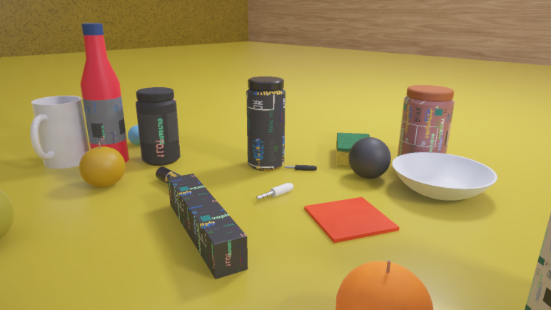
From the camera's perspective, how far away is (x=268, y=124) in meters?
0.640

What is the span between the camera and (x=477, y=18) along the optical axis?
2.253 m

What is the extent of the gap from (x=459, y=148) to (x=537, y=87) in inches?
36.32

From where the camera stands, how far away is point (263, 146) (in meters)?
0.653

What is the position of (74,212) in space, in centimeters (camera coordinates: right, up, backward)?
(-26.5, -7.6, -53.3)

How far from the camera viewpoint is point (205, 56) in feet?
7.549

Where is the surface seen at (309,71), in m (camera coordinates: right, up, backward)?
(0.152, 0.377, -1.799)

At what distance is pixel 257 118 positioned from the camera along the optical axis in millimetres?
640

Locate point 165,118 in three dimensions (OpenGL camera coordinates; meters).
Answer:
(-0.182, 0.060, -0.666)

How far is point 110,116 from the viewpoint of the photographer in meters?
0.663

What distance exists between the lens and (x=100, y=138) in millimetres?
669

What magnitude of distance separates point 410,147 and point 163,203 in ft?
1.352

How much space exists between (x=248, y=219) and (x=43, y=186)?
332mm

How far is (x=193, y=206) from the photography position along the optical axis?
462mm

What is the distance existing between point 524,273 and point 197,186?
0.382 m

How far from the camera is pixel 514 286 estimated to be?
1.292 feet
